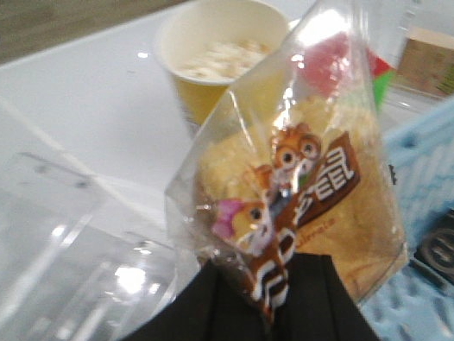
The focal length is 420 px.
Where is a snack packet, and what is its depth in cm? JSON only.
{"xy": [284, 174], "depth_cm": 10.8}
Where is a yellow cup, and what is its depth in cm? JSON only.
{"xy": [199, 23], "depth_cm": 38.9}
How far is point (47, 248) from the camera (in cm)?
46.5
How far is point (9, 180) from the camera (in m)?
0.514
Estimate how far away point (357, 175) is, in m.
0.124
